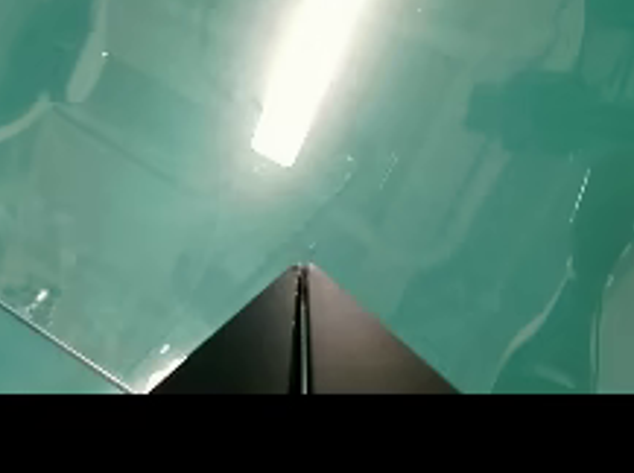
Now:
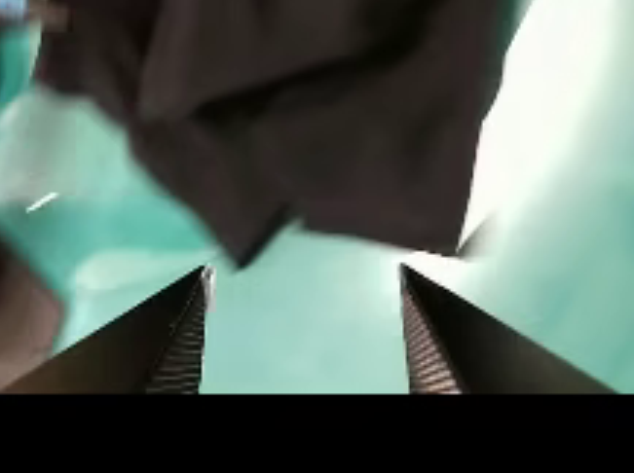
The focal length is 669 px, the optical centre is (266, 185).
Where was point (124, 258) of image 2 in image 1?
out of view
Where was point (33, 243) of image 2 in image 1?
out of view
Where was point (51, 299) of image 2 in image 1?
out of view
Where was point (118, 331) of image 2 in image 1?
on the gripper
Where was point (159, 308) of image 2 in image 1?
on the gripper
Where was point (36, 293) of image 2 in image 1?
out of view
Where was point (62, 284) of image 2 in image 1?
out of view
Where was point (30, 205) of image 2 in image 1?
out of view
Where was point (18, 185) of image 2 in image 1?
out of view
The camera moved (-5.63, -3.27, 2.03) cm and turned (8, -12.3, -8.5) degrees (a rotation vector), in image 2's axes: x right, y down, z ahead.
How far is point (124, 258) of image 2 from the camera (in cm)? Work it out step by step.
Match in image 1: out of view, so can't triangulate
Estimated depth ~ 48.4 cm
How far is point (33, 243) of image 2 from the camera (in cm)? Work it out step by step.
Match in image 1: out of view, so can't triangulate
Estimated depth ~ 54.7 cm
